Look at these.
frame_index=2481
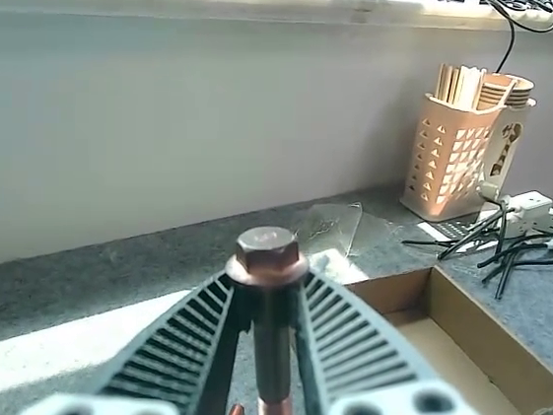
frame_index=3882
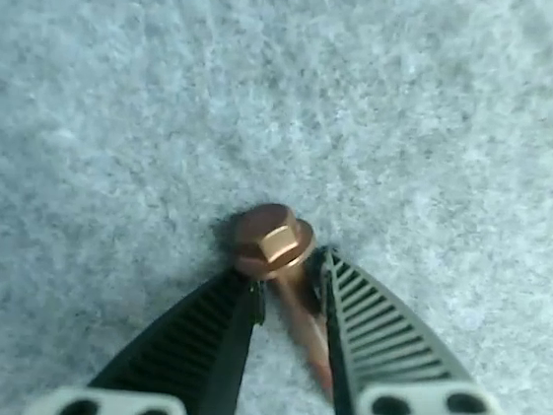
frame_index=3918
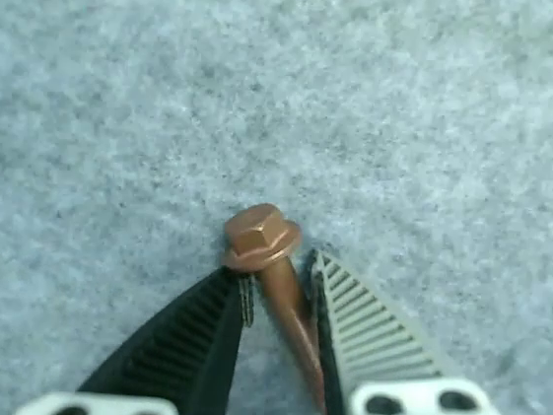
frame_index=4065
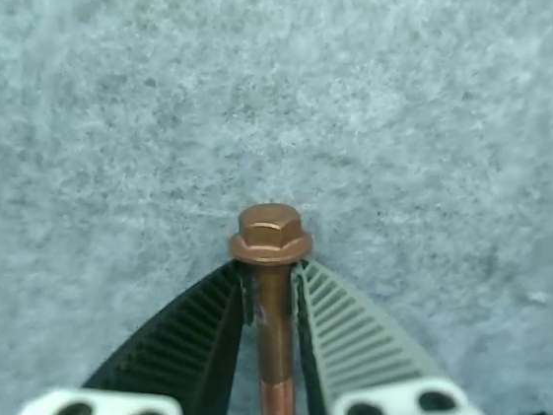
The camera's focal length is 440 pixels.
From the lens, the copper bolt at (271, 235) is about 0.109 meters away.
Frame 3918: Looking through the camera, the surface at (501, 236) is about 0.121 meters away.
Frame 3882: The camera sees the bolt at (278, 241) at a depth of 0.105 meters.
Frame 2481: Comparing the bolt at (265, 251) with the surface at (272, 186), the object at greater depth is the surface at (272, 186).
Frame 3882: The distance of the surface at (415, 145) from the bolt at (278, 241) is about 0.042 meters.
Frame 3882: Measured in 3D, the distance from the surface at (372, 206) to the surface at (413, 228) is 0.014 meters.
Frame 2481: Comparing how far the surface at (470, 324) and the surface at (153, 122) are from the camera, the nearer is the surface at (470, 324).
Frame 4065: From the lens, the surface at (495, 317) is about 0.135 meters away.
